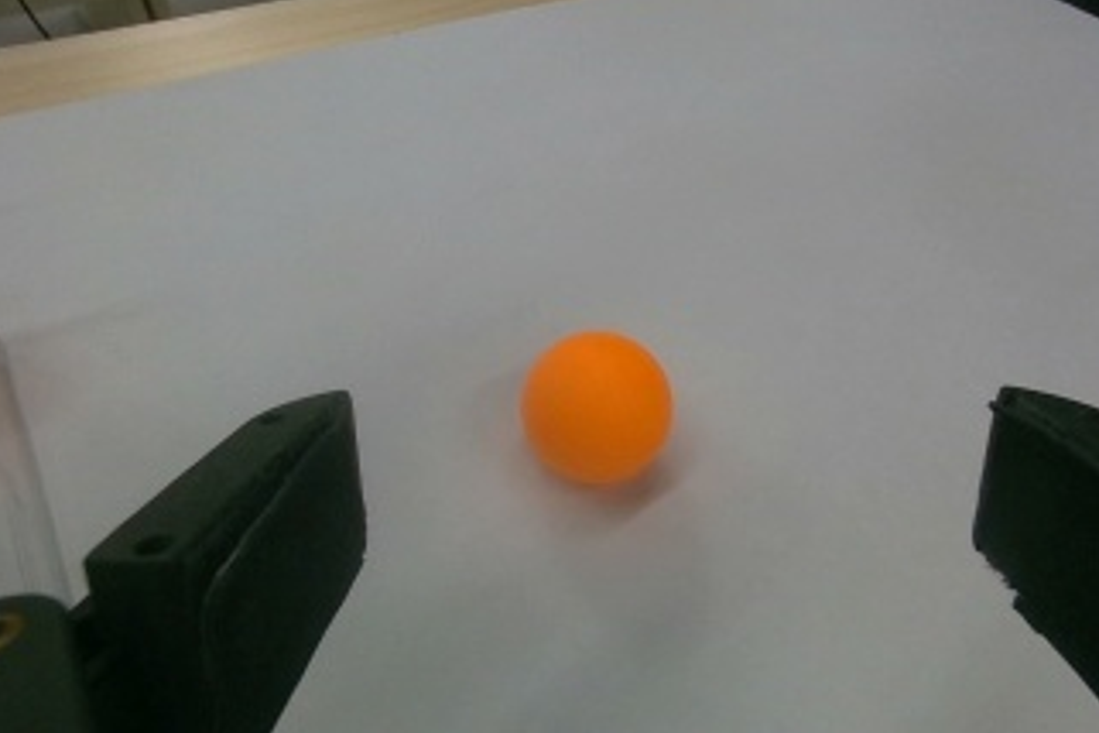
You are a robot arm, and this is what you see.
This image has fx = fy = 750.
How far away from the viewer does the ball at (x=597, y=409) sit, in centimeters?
18.2 cm

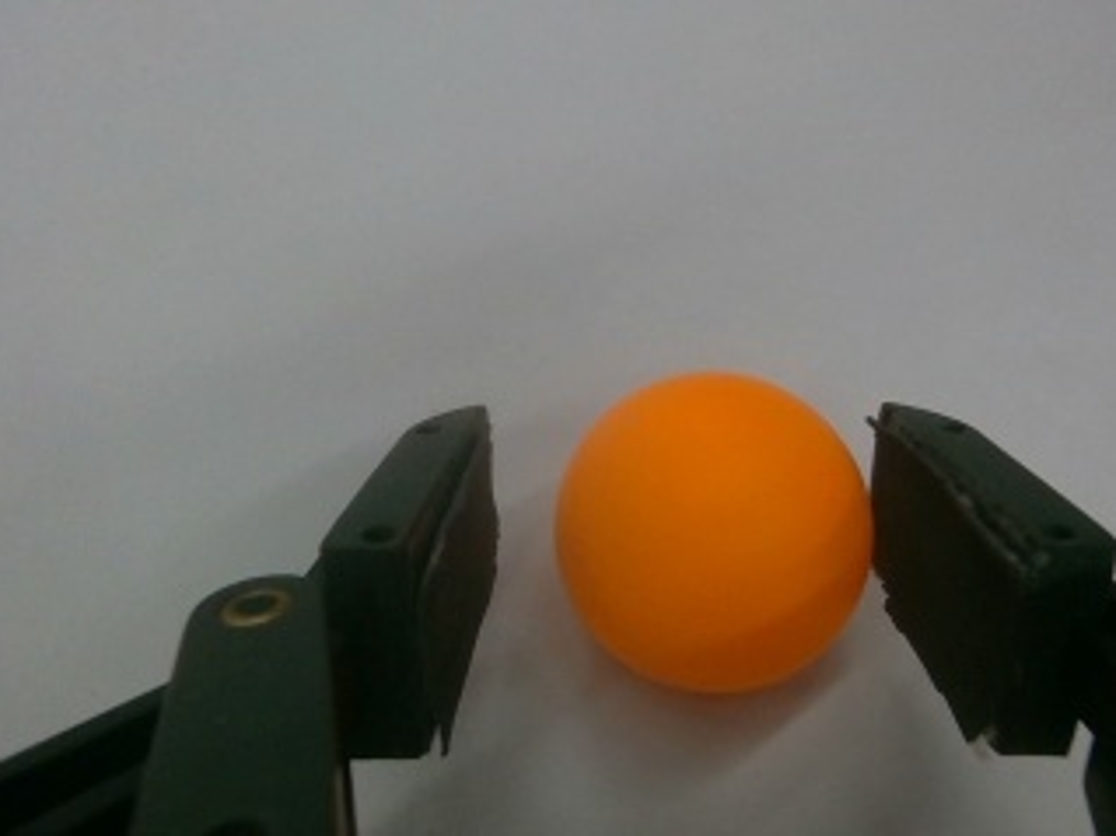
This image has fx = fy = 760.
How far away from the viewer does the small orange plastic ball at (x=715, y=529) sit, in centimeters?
8.3 cm

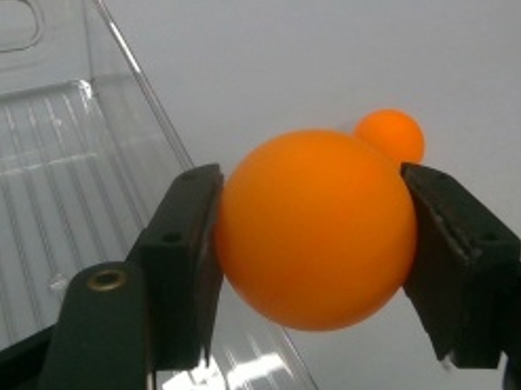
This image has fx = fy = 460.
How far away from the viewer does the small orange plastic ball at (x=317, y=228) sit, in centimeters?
7.0 cm

